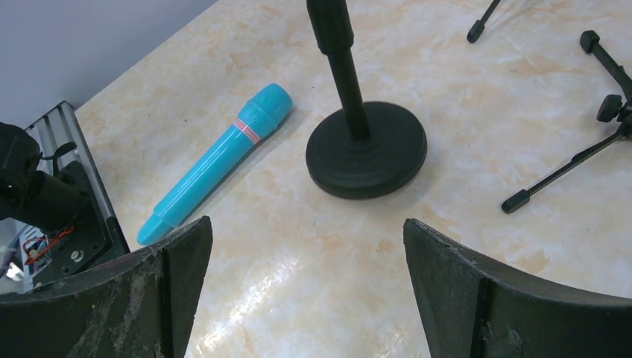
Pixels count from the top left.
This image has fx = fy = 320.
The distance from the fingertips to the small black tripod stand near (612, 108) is 26.7 cm.
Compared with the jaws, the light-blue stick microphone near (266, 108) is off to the left.
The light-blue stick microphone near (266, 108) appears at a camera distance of 36.8 cm.
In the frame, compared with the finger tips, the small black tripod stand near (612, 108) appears higher.
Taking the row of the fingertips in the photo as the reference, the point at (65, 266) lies below it.
